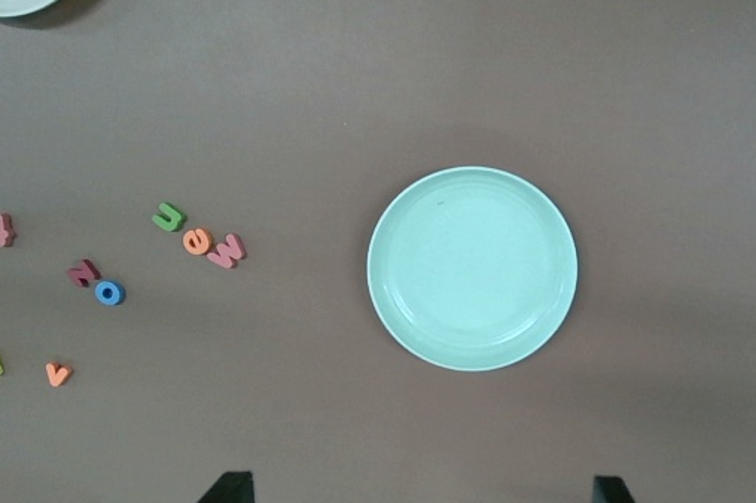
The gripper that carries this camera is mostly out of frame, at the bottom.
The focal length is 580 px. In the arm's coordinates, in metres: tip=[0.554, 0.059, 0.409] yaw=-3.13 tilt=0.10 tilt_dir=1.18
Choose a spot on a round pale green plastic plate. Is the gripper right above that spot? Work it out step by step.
Round pale green plastic plate: at (471, 258)
Going straight down, the gripper lands at: (467, 254)
Offset right in the image ≈ 0.003 m
Offset up in the image ≈ -0.005 m
Image right, in the arm's axes = (cos(yaw), sin(yaw)) = (cos(-3.13), sin(-3.13)) = (-1.000, -0.012)
Image up, in the arm's axes = (-sin(yaw), cos(yaw)) = (0.012, -1.000)
Move = offset right × image right + offset up × image up = 0.003 × (-1.000, -0.012) + (-0.005) × (0.012, -1.000) = (-0.003, 0.005) m
New position = tip + move = (0.554, 0.059) + (-0.003, 0.005) = (0.551, 0.064) m
Distance to move = √((-0.003)² + 0.005²) = 0.006 m
Lined up (within 0.02 m)? 0.006 < 0.02, so yes
